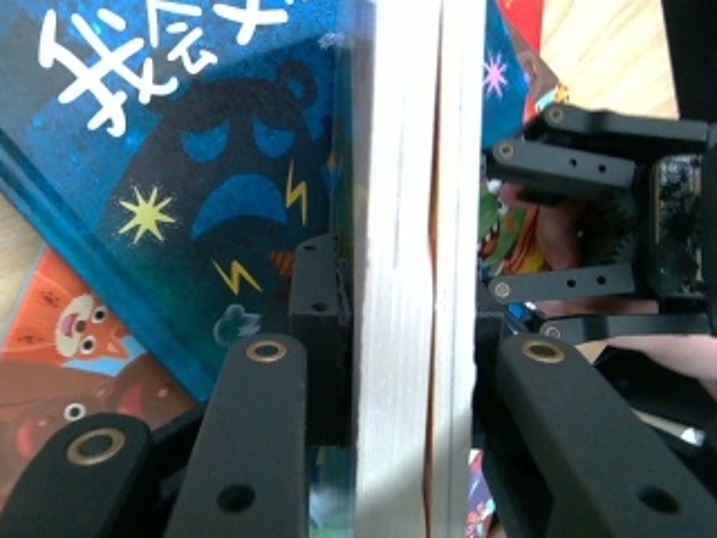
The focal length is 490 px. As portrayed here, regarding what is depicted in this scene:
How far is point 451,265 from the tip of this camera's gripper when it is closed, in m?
0.040

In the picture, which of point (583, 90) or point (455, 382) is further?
point (583, 90)

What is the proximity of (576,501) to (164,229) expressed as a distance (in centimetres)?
13.1

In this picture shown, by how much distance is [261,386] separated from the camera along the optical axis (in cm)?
6.7

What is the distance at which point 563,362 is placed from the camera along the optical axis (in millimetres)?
75

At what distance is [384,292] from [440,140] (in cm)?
2.4

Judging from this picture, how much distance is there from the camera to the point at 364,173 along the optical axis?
7.4 centimetres

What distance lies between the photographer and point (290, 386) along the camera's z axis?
2.65 inches

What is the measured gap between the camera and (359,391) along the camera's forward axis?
72 millimetres

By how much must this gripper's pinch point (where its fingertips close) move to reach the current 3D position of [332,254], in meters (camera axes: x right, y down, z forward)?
(-0.008, -0.005, 0.005)

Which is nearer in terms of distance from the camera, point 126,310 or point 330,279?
point 330,279

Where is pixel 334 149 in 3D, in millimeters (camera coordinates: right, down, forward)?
(-9, -43, 175)

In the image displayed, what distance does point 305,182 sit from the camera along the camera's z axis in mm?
177

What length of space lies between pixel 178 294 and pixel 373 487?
0.330ft

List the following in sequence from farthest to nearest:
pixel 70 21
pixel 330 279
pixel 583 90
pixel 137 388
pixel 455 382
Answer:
pixel 583 90 > pixel 137 388 > pixel 70 21 > pixel 330 279 > pixel 455 382

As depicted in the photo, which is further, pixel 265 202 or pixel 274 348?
pixel 265 202

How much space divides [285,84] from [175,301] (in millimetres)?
84

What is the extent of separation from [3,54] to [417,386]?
0.131 meters

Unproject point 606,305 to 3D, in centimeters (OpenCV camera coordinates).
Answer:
(9.7, 1.5, 19.8)

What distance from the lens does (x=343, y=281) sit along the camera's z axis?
98 mm

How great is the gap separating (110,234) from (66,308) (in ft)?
0.085

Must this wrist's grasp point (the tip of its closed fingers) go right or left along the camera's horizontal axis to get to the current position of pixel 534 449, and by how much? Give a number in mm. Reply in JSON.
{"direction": "right", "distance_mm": 20}

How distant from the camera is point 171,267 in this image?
149mm

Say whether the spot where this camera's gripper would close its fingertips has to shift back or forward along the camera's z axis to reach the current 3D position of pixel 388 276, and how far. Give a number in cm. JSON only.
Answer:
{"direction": "back", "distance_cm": 4.1}

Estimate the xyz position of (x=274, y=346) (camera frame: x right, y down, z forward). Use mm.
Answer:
(-14, 12, 77)

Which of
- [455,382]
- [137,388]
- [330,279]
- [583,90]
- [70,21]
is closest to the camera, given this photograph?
[455,382]

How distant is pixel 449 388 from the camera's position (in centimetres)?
7.5
